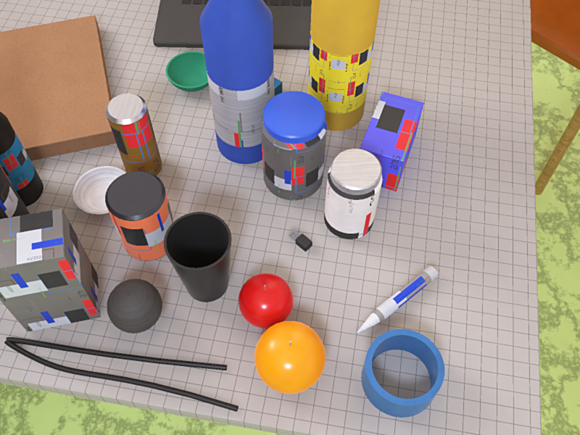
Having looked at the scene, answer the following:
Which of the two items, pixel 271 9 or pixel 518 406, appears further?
pixel 271 9

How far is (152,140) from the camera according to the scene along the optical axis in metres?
0.893

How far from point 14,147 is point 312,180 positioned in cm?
39.0

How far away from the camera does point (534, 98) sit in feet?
6.405

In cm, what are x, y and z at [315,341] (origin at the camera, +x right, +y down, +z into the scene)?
(2.9, 14.2, 74.9)

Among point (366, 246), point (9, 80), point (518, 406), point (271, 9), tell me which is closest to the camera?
point (518, 406)

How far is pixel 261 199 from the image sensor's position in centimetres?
93.2

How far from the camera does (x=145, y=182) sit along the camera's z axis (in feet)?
2.665

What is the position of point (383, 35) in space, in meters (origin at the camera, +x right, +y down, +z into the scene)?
(0.158, -0.308, 1.110)

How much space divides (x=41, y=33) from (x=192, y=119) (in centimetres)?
30.0

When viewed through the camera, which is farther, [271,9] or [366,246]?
[271,9]

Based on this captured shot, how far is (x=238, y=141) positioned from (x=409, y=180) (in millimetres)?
254

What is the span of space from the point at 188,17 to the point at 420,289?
0.614m

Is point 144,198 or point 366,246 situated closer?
point 144,198

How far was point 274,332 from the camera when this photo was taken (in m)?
0.750

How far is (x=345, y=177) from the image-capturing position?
80.2cm

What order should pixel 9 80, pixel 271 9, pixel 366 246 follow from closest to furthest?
pixel 366 246 < pixel 9 80 < pixel 271 9

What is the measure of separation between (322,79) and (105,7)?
46.6cm

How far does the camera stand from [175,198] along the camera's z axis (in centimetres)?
93.2

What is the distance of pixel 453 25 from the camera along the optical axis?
1124 mm

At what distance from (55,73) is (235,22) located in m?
0.402

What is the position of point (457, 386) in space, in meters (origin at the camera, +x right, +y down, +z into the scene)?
(0.202, 0.203, 0.789)

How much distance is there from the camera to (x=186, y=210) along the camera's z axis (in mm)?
921
